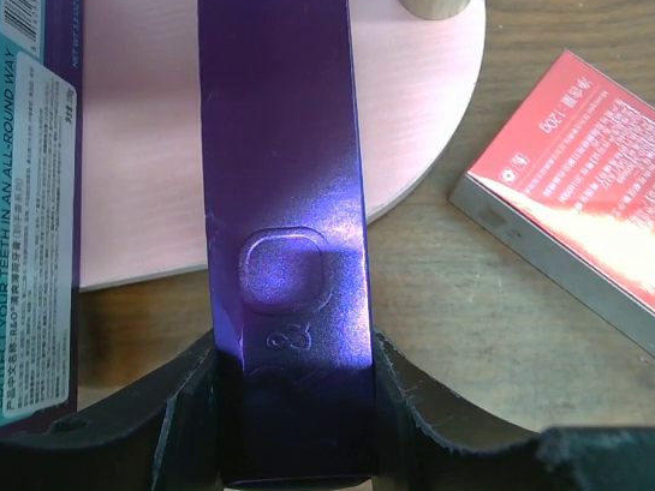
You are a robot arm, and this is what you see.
**Question:** Determine whether the spot at pixel x=316, y=417 is located at a distance greater than 5 centimeters from the camera. Return a boolean.
**Answer:** True

**Question:** I'd like the distance from the camera to the spot at pixel x=476, y=162. In cm, please.
**Answer:** 15.9 centimeters.

**Question:** which one is more distant the spot at pixel x=258, y=300 or the spot at pixel x=621, y=240
**Answer:** The spot at pixel x=621, y=240.

**Question:** Guess how far the spot at pixel x=262, y=17 is from the lens. In cm, please.
**Answer:** 12.3 centimeters.

**Question:** 10 centimeters — is the spot at pixel x=159, y=69 closer than that to the camera? Return a boolean.
**Answer:** False

